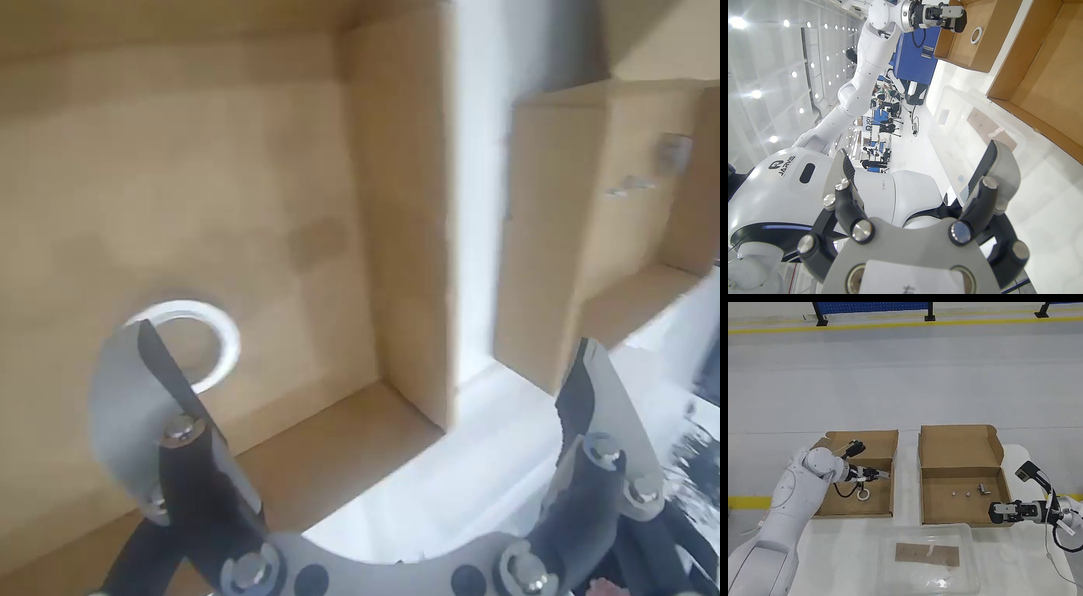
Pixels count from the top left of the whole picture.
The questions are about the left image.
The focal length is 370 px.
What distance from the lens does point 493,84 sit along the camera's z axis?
22.4 cm

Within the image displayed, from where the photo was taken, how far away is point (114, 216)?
0.154 m

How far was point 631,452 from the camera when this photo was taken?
77 millimetres

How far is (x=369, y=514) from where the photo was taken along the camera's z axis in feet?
1.069

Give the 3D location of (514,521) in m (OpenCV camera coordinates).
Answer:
(0.189, 0.275, 0.420)

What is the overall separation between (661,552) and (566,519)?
0.081ft

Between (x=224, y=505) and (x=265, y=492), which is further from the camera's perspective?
(x=265, y=492)

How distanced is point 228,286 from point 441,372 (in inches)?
4.63

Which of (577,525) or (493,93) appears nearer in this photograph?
(577,525)

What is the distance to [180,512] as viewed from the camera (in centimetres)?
7.1

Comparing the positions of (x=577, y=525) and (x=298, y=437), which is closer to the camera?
(x=577, y=525)

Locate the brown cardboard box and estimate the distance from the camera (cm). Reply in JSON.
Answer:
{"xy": [410, 224], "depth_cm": 17.6}

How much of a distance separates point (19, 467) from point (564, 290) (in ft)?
1.019

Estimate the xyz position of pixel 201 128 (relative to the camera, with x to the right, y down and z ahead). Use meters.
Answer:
(-0.064, -0.068, 0.159)

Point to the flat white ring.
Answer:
(229,339)

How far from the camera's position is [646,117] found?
321mm

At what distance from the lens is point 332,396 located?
0.243 meters

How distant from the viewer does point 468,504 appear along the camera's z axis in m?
0.435

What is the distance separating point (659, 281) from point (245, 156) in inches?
18.60
